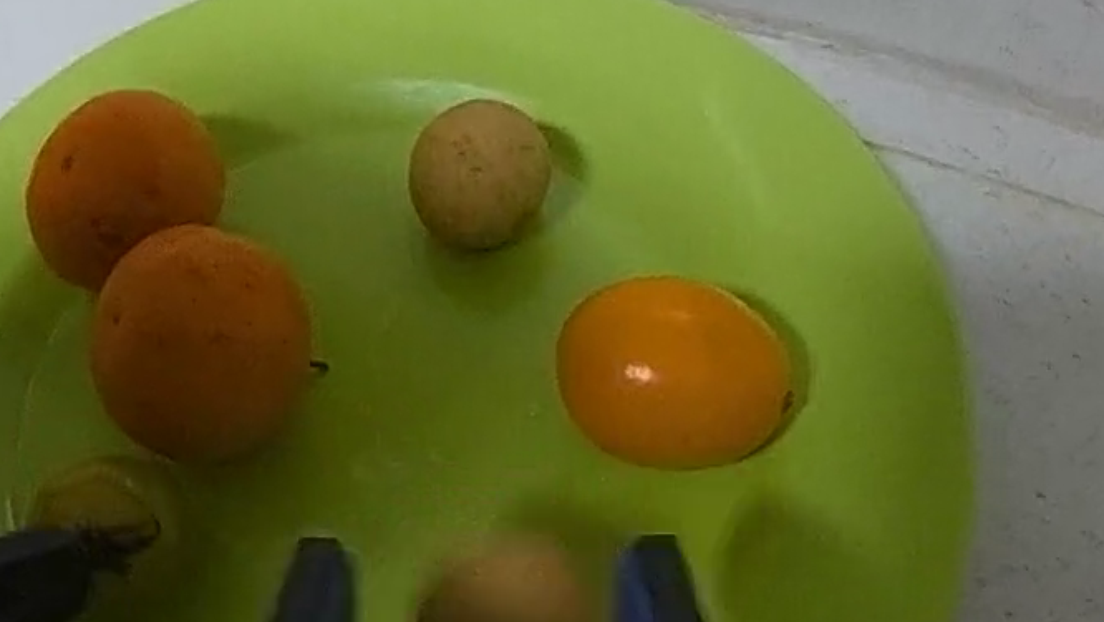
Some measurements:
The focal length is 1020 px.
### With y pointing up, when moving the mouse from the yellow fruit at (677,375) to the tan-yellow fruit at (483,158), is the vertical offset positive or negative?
positive

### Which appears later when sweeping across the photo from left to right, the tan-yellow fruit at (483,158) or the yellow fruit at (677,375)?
the yellow fruit

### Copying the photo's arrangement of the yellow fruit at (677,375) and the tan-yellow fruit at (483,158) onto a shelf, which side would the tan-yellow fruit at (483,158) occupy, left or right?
left

